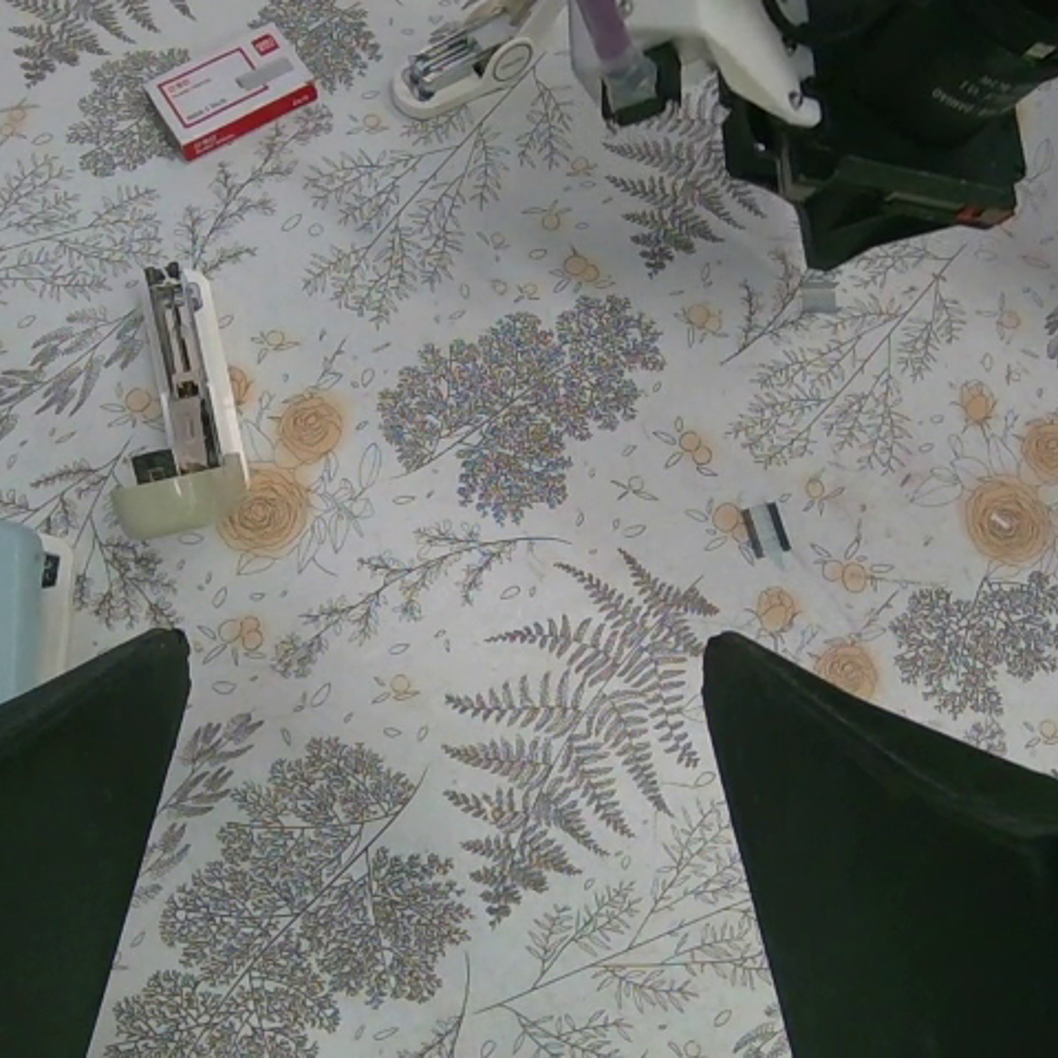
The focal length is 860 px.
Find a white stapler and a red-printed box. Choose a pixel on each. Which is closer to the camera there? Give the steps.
White stapler: pixel (195, 479), depth ≈ 29.8 cm
Red-printed box: pixel (243, 87), depth ≈ 38.4 cm
Depths: 29.8 < 38.4
Answer: white stapler
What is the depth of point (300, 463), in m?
0.363
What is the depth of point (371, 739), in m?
0.342
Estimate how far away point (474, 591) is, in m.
0.357
